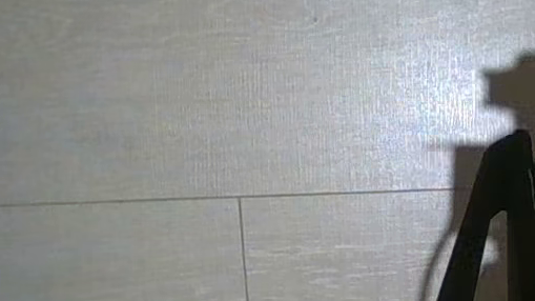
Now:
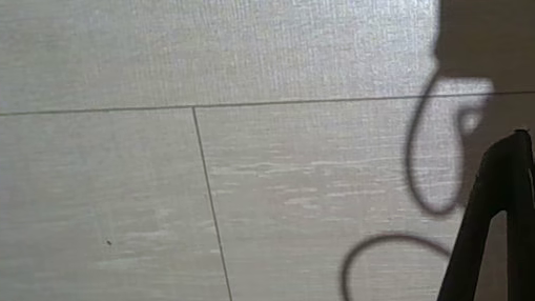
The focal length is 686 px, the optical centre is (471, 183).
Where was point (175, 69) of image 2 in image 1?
[227, 165]
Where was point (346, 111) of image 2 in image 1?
[367, 201]
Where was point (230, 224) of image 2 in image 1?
out of view
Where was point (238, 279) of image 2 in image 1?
out of view
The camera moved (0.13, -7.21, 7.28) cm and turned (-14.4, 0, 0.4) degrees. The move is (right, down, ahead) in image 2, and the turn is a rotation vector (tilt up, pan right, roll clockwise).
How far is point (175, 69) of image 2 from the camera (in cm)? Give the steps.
Same point in image 1: (227, 165)
Lens distortion: small
With the camera's turn undone = (227, 165) rotated by (14.4, 0, -0.4) degrees = (217, -11)
Shift in y = -11 - 69 = -80 px
Pixels from centre = -11 - 183 = -194 px
Depth = (focal length * move down - pixels from centre * move ahead) / shift = (686 * (-7.21) - (-194) * 7.28) / (-80) = (-4946.06 - (-1412.32)) / (-80) = -3533.74 / (-80) = 44.2 cm
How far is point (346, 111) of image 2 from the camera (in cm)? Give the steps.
Same point in image 1: (367, 201)
Lens distortion: small
With the camera's turn undone = (367, 201) rotated by (14.4, 0, -0.4) degrees = (364, 27)
Shift in y = 27 - 111 = -84 px
Pixels from centre = 27 - 183 = -156 px
Depth = (focal length * move down - pixels from centre * move ahead) / shift = (686 * (-7.21) - (-156) * 7.28) / (-84) = (-4946.06 - (-1135.68)) / (-84) = -3810.38 / (-84) = 45.4 cm
